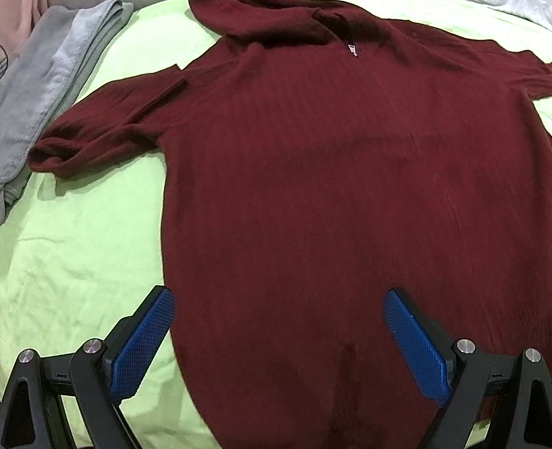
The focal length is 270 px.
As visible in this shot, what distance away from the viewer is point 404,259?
17.1cm

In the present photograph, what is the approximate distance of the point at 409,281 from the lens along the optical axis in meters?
0.16

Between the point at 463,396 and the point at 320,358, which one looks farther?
the point at 320,358

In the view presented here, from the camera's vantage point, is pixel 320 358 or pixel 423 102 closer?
pixel 320 358

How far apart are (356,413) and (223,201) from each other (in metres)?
0.18

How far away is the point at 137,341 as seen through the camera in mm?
77

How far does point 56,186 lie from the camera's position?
0.804 ft

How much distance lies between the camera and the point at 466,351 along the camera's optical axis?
62 mm

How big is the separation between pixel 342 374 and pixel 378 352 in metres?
0.03

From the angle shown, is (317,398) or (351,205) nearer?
(317,398)

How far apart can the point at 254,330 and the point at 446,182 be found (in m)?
0.19

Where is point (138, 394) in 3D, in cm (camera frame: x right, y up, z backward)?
(-9.9, -12.3, -15.1)

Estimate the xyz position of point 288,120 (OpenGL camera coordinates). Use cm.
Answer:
(1.1, 9.2, -23.0)

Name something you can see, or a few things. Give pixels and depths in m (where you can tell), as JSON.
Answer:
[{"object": "lime green sheet", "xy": [55, 251], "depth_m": 0.206}, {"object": "folded grey garment", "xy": [33, 106]}]

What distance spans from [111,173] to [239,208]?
154 mm

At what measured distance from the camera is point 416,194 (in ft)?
0.63

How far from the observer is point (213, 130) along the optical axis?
235mm

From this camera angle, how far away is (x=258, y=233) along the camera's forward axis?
19.3 centimetres
